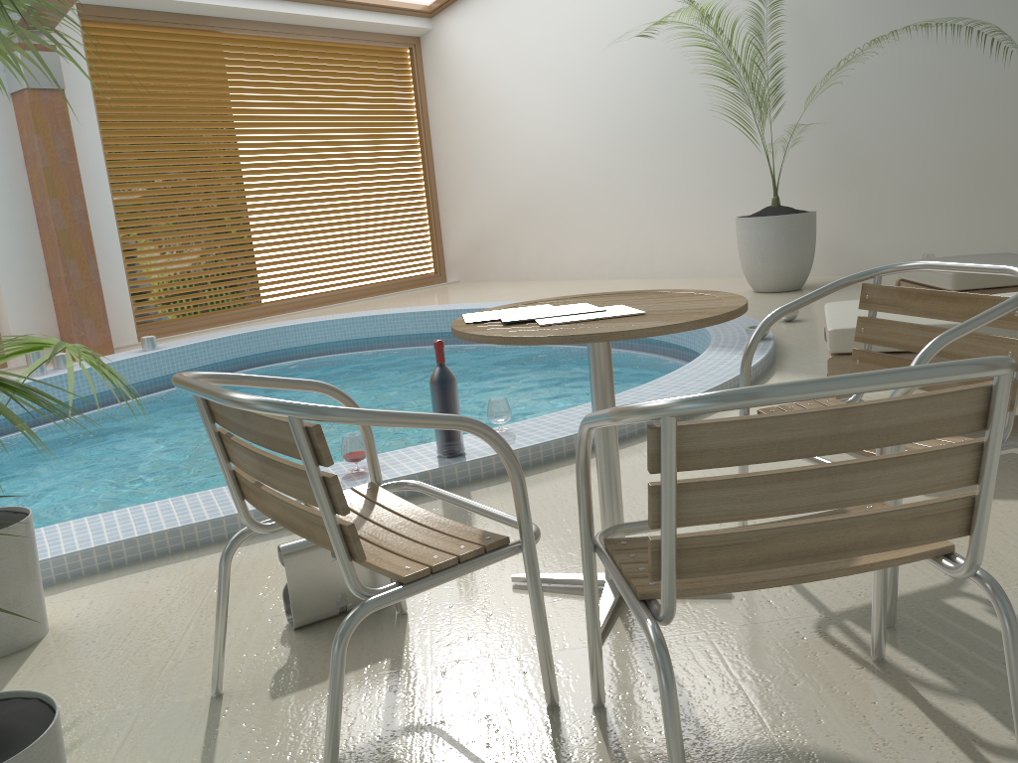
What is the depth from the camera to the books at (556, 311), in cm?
209.4
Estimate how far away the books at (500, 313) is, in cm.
217.1
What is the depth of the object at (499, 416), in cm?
356.6
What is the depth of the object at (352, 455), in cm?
321.6
